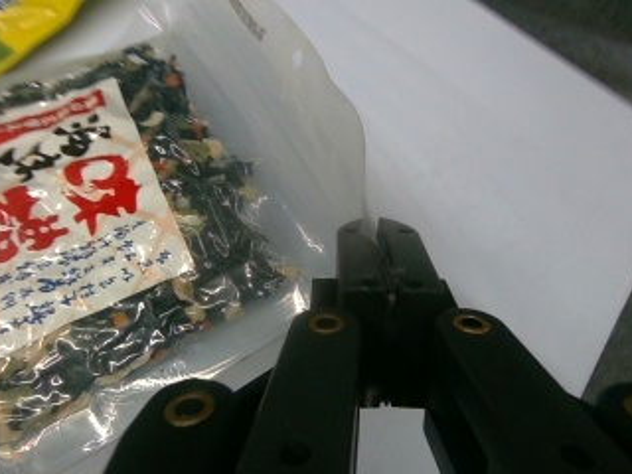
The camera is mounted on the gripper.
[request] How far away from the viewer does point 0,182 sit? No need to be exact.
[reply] Point 0,182 sits about 17 centimetres away.
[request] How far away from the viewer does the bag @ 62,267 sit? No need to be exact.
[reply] The bag @ 62,267 sits about 16 centimetres away.
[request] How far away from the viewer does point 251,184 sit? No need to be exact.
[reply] Point 251,184 sits about 21 centimetres away.
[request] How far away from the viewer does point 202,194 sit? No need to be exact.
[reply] Point 202,194 sits about 18 centimetres away.
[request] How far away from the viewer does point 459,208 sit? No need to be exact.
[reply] Point 459,208 sits about 22 centimetres away.
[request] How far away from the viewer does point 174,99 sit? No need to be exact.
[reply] Point 174,99 sits about 20 centimetres away.
